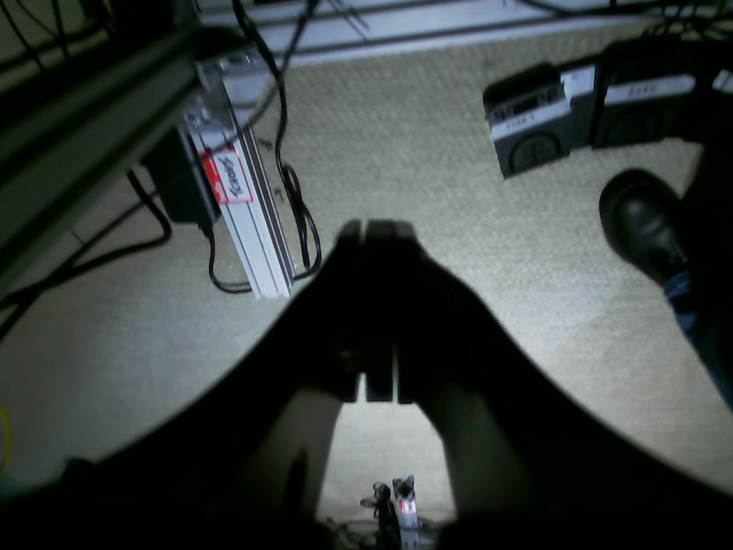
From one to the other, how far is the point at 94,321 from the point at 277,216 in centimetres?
54.0

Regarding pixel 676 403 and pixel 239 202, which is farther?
pixel 676 403

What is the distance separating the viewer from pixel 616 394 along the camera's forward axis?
97.3 cm

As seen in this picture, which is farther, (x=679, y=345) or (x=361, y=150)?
(x=679, y=345)

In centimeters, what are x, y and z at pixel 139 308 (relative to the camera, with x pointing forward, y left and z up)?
(89.4, 47.1, -7.1)

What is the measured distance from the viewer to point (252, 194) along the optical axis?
0.605 metres

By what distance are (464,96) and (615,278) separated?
0.452m

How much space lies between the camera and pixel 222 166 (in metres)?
0.565

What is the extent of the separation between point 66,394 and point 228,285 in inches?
23.69

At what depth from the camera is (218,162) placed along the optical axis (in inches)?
21.92

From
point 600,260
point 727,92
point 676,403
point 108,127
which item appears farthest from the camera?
point 676,403

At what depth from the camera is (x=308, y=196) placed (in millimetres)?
654

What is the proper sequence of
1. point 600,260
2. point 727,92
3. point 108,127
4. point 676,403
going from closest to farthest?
1. point 108,127
2. point 727,92
3. point 600,260
4. point 676,403

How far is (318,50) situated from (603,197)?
47.3cm

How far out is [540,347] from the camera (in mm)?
877

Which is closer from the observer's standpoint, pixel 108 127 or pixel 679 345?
pixel 108 127

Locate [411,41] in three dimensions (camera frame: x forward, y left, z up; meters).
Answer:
(0.472, -0.052, 0.265)

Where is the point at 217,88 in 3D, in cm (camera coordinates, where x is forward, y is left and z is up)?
(47.0, 16.4, 20.6)

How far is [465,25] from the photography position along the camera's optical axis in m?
0.459

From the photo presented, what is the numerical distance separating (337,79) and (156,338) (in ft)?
2.296

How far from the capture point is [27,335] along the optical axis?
3.106 ft

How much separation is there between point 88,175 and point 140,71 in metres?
0.114

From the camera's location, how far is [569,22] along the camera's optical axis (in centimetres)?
44.7
